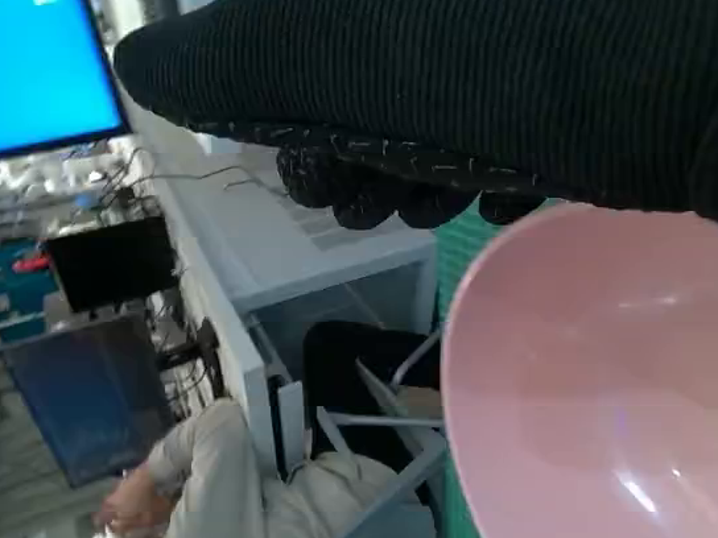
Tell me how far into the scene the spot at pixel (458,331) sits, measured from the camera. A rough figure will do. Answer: about 176 mm
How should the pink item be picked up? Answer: Grip it gently by the rim
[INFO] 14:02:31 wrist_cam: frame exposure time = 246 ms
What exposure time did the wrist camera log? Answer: The log gives an exposure time of 246 ms.
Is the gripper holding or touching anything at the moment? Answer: Nothing that can be clearly seen
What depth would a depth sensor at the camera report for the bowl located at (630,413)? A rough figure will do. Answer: about 173 mm
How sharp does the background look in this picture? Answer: The background is rather blurry, especially the screens and clutter on the left.
